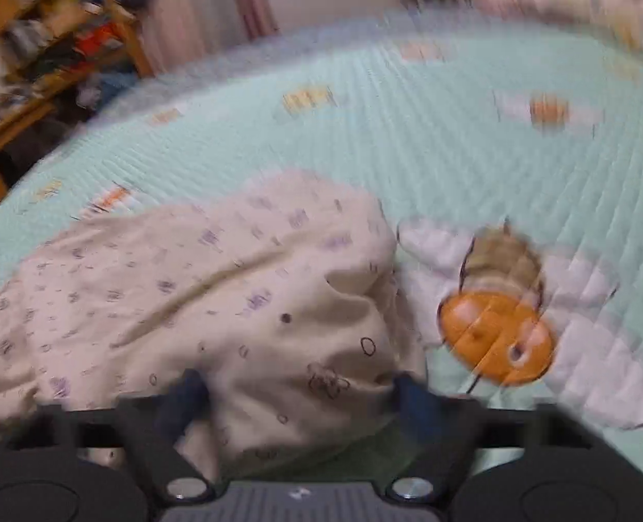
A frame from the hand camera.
Tell me the distance from the camera to pixel (115, 14).
a. 89.5 centimeters b. 177.4 centimeters
b
What's the depth to pixel (254, 99)?
a. 19.1 centimeters b. 73.9 centimeters c. 47.1 centimeters d. 30.0 centimeters
b
Looking at this photo, is pixel (541, 197) farther from the camera than pixel (40, 135)?
a. Yes b. No
b
Tell me the distance from the viewpoint to pixel (549, 342).
a. 73.0 centimeters b. 19.6 centimeters c. 141.1 centimeters d. 37.8 centimeters
b
Distance from camera to pixel (49, 217): does it exceed 30 centimeters?
a. No b. Yes
b
How far from the camera would you say pixel (464, 261) is?
a. 40.9 centimeters b. 26.1 centimeters
b
Judging from the image, how far is pixel (115, 14) from pixel (254, 99)?
a. 92.7 centimeters b. 21.0 centimeters c. 44.1 centimeters d. 194.7 centimeters
d
